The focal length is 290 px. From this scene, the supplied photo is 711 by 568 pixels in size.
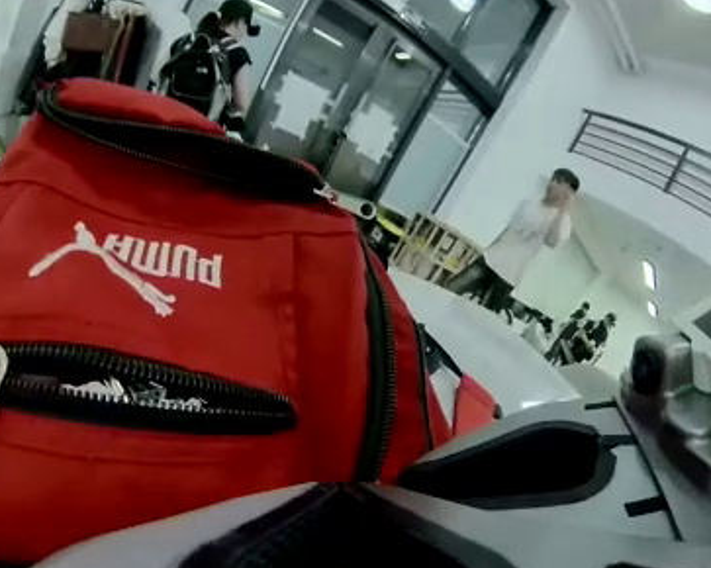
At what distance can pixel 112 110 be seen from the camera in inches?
5.28

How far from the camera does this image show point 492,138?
11.384ft

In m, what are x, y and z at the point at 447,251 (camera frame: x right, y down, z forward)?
(0.785, -0.287, 2.524)

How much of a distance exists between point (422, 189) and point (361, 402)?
13.119 ft

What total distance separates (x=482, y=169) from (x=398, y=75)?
149.9cm

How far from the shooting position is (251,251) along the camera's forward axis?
0.523 ft

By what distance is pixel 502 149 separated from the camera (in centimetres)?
353.8

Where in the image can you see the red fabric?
(320, 426)

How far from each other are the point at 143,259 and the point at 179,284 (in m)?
0.022

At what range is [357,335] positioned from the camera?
14.8cm

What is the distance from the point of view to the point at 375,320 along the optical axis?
0.521ft

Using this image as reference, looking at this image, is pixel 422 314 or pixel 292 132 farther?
pixel 292 132

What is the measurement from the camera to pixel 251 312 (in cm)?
14.0

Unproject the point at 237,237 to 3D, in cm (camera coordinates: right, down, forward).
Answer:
(-6.5, -2.7, 16.1)

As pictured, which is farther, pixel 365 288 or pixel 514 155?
pixel 514 155

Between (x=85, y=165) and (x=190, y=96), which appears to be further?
(x=190, y=96)

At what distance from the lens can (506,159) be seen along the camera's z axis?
143.11 inches

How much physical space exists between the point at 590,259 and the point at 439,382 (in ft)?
23.823
